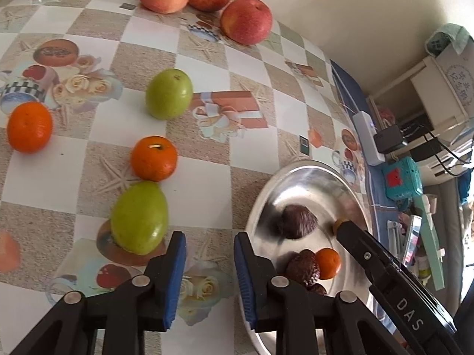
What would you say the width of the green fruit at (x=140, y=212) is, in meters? 0.038 meters
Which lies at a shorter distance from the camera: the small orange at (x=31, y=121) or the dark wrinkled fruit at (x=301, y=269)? The small orange
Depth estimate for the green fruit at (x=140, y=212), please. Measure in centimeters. 13.9 centimeters
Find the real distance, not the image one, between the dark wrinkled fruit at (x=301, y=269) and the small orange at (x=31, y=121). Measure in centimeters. 25.9 centimeters
